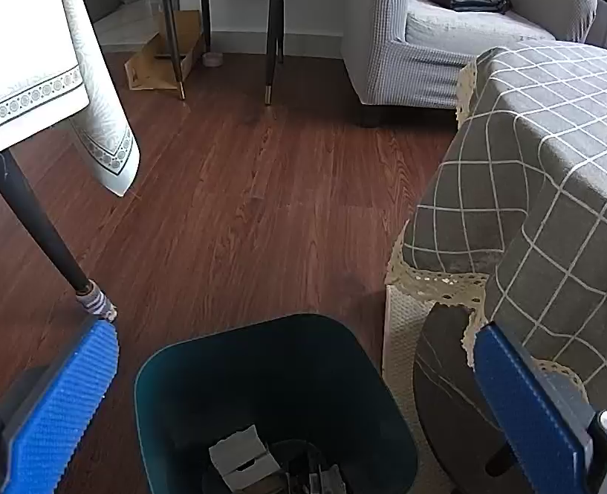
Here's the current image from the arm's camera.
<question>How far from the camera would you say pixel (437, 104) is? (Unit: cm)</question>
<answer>~120.8cm</answer>
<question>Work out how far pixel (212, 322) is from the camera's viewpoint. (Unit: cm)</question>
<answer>~79.5cm</answer>
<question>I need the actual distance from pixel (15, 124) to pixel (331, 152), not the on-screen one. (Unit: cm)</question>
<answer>~92.2cm</answer>
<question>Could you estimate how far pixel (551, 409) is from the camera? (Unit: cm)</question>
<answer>~7.4cm</answer>
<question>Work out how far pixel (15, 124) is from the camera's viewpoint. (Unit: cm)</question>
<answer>~38.4cm</answer>
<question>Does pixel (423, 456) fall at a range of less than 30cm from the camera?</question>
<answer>No</answer>
